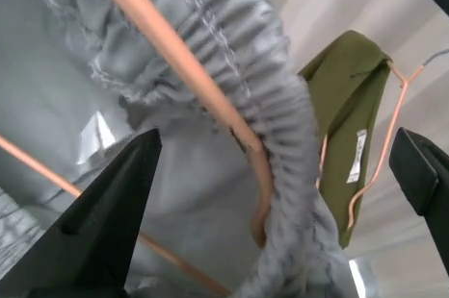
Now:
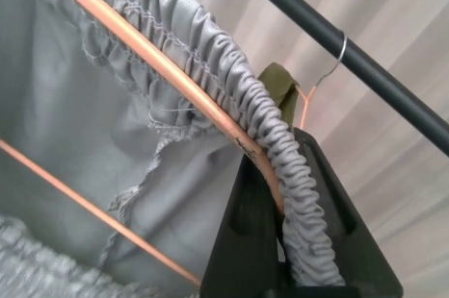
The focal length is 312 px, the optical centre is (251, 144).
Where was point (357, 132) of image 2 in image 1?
[420, 117]
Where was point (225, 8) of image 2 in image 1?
out of view
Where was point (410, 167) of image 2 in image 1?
out of view
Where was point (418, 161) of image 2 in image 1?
out of view
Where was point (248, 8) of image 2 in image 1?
out of view
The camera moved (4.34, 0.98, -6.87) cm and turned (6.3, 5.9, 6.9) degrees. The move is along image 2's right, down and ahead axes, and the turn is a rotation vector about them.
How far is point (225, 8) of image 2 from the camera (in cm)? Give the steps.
Match in image 1: out of view, so can't triangulate
Estimated depth ≈ 115.0 cm
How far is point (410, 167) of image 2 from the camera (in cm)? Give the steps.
Match in image 1: out of view, so can't triangulate
Estimated depth ≈ 97.0 cm
